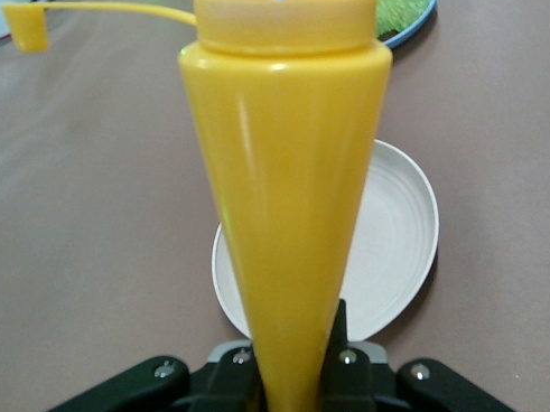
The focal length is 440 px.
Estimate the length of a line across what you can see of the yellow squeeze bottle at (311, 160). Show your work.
Real size ≈ 3.0 cm
Edges: (211, 185), (372, 145)
Apparent size = √((372 − 211)² + (185 − 145)²) = 166 px
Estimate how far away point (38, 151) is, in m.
0.613
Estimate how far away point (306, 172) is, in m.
0.071
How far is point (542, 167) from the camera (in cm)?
35.9
